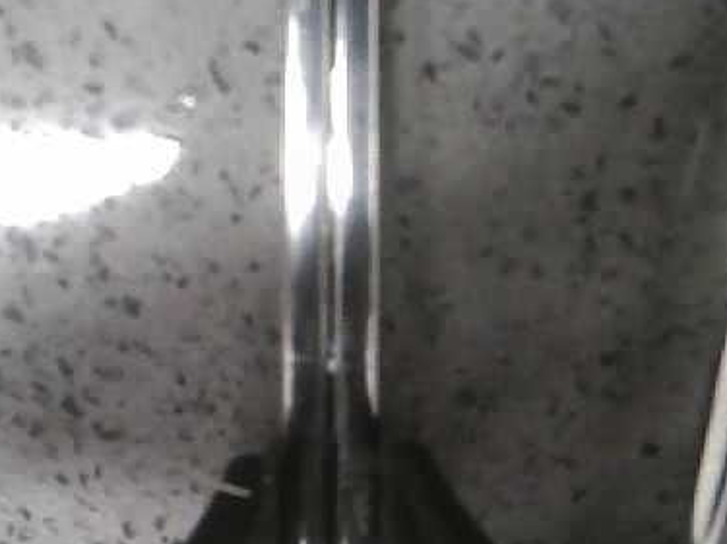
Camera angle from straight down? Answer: 20 deg
